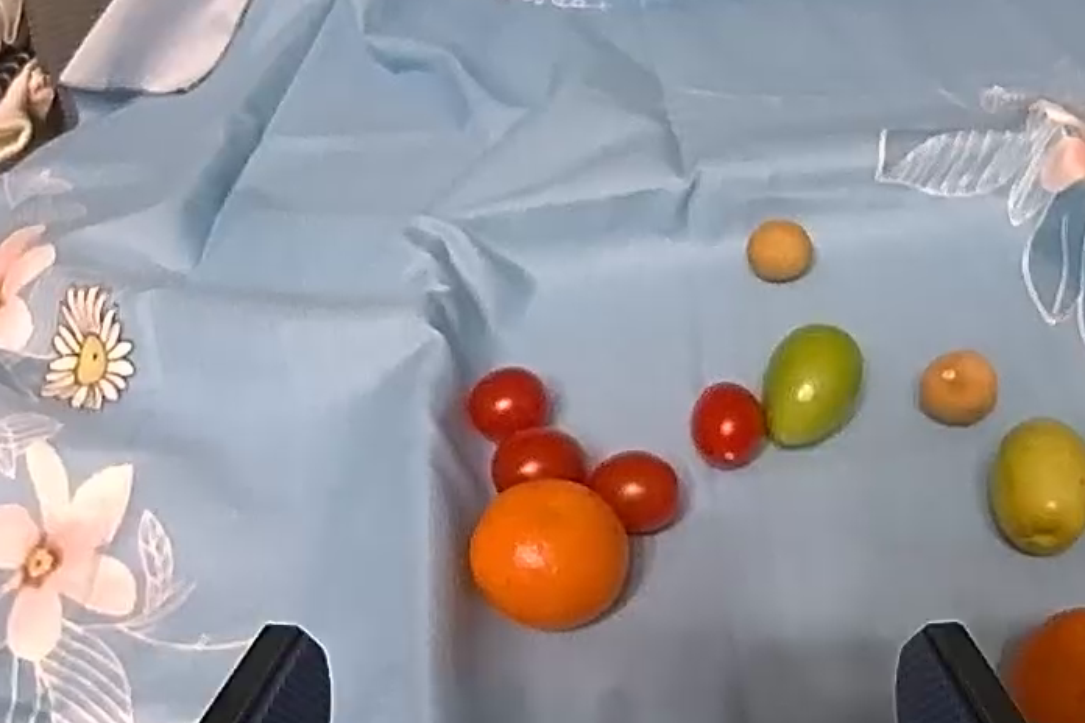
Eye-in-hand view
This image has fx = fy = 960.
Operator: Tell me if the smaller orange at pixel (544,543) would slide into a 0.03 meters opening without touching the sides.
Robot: no
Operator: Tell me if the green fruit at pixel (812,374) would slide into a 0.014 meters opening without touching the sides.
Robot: no
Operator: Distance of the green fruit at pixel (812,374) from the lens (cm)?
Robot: 31.8
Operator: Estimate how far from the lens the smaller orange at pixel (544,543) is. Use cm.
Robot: 26.8
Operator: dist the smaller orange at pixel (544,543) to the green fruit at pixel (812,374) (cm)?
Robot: 11.0
